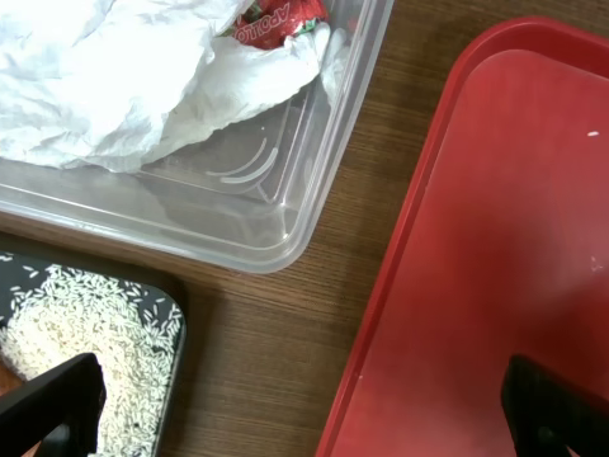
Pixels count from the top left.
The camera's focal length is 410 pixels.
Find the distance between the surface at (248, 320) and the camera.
27.2 cm
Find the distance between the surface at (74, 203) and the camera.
19.8 cm
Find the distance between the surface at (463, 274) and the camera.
26.9 cm
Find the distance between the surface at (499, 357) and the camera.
28.4 cm
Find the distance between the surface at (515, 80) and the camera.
24.5 cm
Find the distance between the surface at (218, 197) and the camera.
25.0 cm
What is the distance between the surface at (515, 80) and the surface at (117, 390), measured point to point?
32.0 cm
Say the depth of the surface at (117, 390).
27.2 cm
